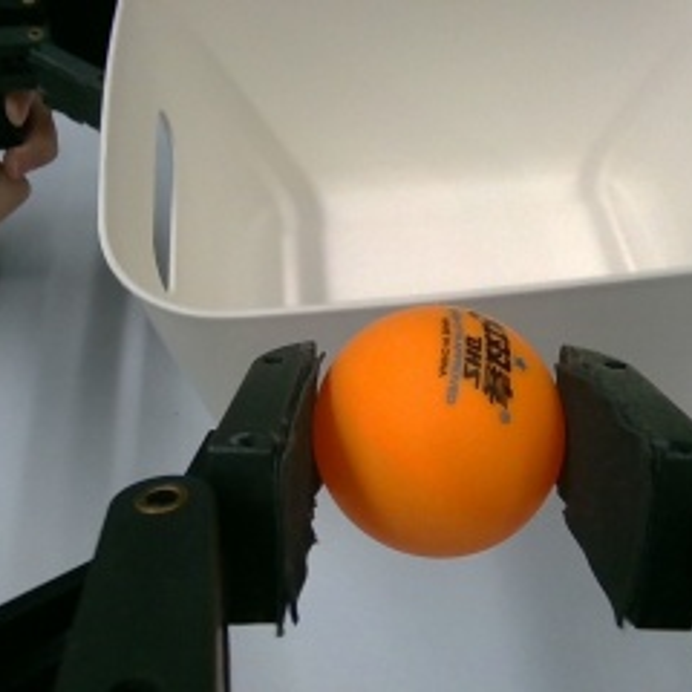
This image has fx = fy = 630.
The orange ball width, in cm? 3.3 cm
How far is the white bin at column 543, row 160 from the orange ball at column 436, row 431, in cm? 32.2 cm
Compute the depth of the white bin in camera coordinates. Give it in cm. 35.9 cm
